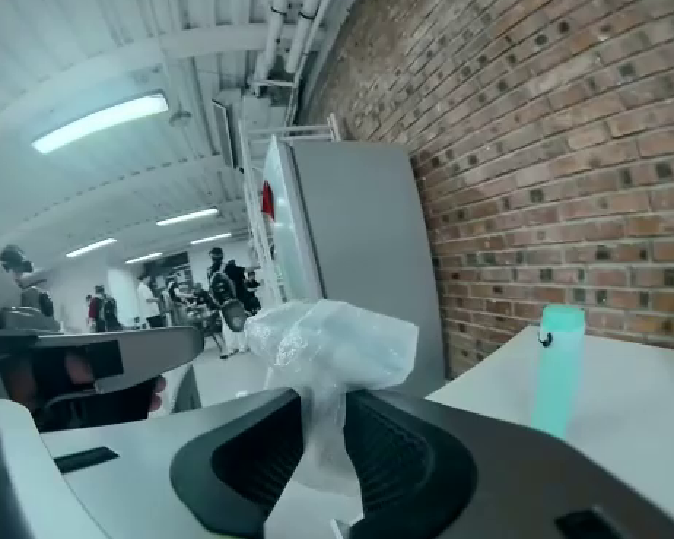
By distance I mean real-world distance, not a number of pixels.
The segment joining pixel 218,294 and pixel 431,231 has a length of 265.3 cm.
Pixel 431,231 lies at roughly 90.8 cm from the camera.
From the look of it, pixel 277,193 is 72.4 cm from the camera.
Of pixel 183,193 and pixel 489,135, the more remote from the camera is pixel 183,193.
